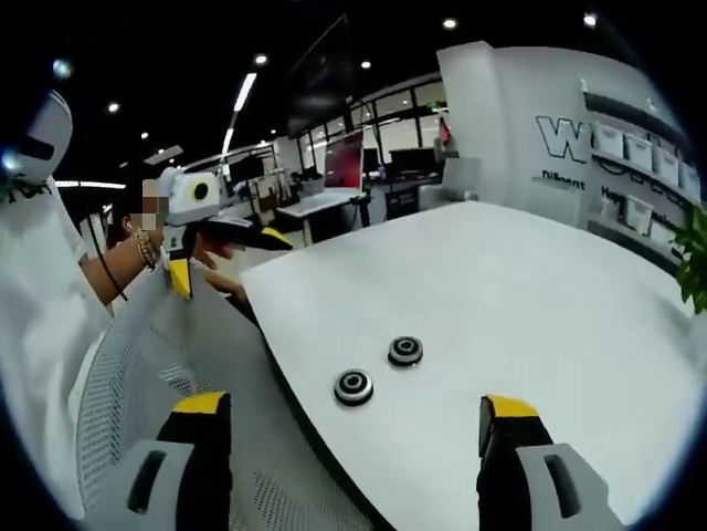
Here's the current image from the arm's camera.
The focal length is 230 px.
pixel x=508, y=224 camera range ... 73.8 centimeters
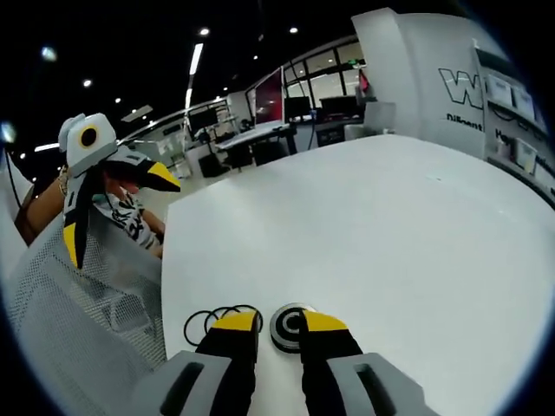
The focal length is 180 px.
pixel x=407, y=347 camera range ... 9.7 centimeters
